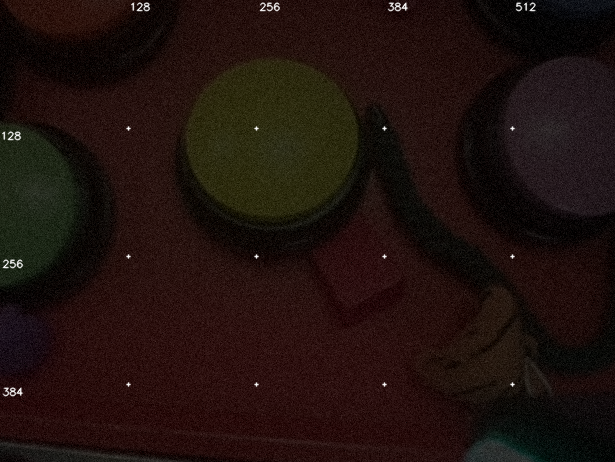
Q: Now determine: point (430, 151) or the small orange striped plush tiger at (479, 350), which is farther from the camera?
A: point (430, 151)
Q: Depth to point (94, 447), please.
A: about 9.0 in
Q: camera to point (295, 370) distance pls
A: about 9.7 in
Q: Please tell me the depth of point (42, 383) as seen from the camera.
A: about 9.2 in
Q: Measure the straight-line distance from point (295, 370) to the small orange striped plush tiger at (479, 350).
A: about 3.2 in
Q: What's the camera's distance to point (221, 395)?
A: about 9.5 in
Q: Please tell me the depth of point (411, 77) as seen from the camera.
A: about 10.9 in
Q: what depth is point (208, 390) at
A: about 9.5 in
